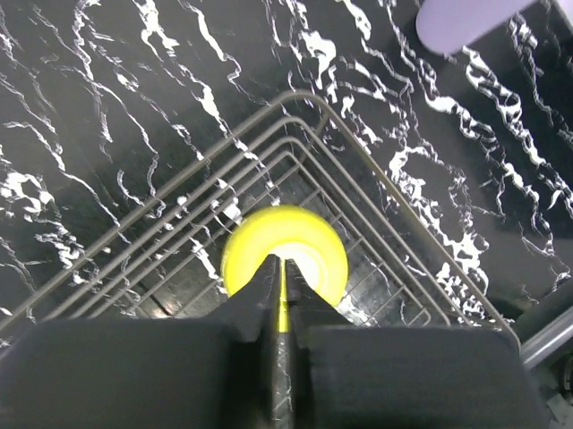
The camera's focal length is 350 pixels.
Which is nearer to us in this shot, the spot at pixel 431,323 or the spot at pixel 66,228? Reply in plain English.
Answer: Between the spot at pixel 431,323 and the spot at pixel 66,228, the one closer to the camera is the spot at pixel 431,323.
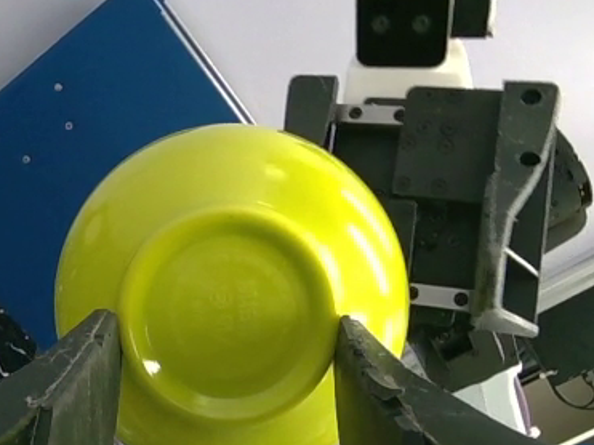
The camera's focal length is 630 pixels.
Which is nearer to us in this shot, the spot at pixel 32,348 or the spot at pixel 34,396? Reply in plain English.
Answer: Between the spot at pixel 32,348 and the spot at pixel 34,396, the one closer to the camera is the spot at pixel 34,396.
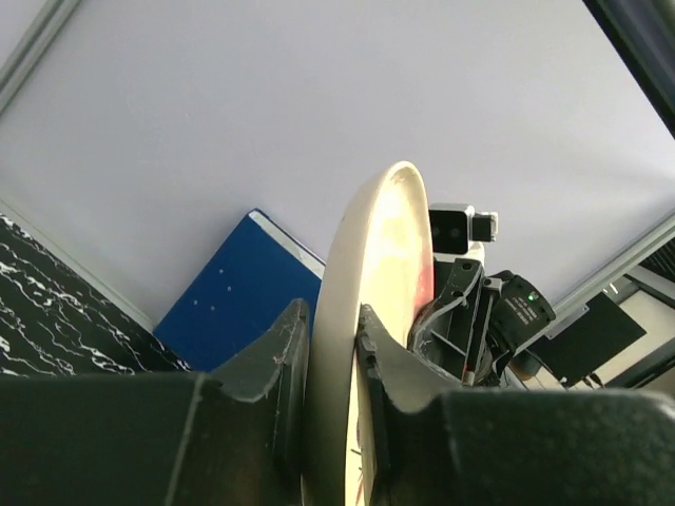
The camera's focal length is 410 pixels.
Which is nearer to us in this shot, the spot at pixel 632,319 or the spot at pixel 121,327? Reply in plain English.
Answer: Between the spot at pixel 632,319 and the spot at pixel 121,327, the one closer to the camera is the spot at pixel 121,327.
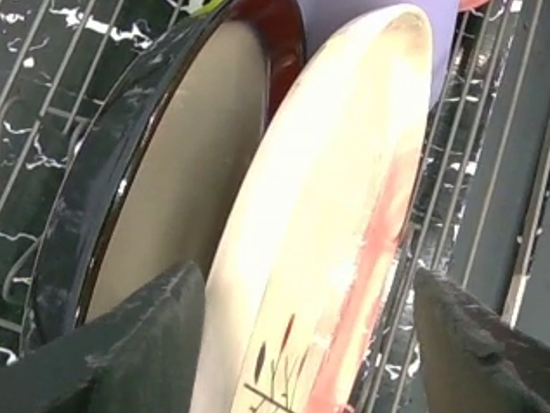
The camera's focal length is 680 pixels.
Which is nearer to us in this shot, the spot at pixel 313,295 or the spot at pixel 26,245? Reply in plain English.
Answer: Between the spot at pixel 313,295 and the spot at pixel 26,245, the one closer to the camera is the spot at pixel 313,295.
